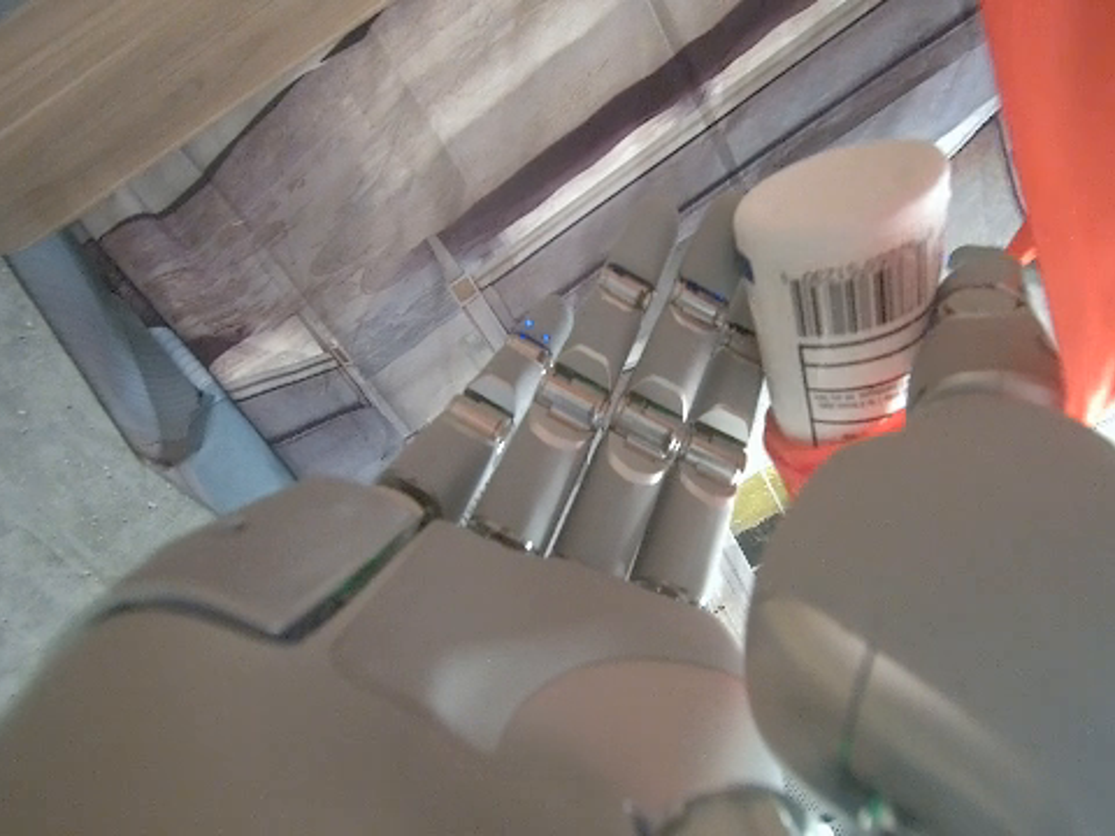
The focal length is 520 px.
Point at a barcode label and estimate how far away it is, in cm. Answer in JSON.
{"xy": [853, 298], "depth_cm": 9.1}
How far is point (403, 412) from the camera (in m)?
0.64
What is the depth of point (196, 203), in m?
0.55
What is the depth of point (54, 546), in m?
0.44
